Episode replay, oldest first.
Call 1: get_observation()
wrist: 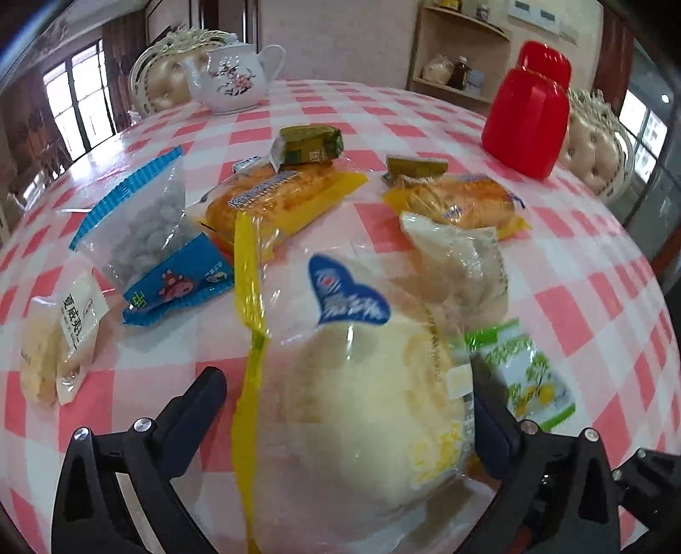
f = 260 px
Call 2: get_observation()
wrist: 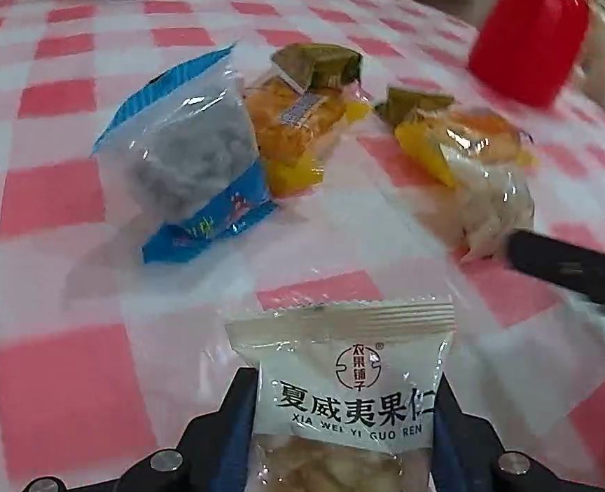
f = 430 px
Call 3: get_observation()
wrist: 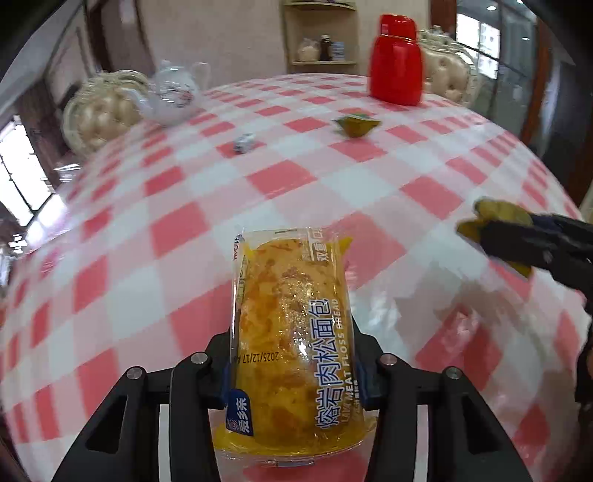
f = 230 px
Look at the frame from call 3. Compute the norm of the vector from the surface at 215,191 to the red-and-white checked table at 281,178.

Around 7cm.

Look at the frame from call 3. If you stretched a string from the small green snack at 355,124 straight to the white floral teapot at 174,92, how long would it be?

Around 38cm.

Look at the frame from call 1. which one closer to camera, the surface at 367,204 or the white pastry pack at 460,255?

That's the white pastry pack at 460,255.

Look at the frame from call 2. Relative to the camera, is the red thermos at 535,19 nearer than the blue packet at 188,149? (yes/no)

no

